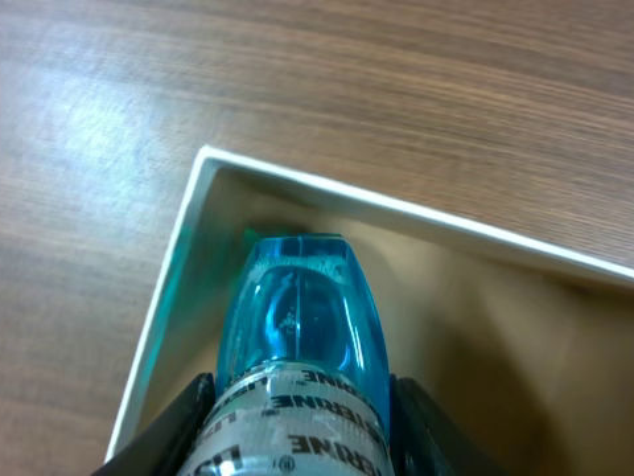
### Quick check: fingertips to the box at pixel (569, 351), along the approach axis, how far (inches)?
4.3

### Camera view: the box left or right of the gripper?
right

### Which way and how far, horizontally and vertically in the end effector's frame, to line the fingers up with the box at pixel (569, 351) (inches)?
5.3 to the right, 3.1 down

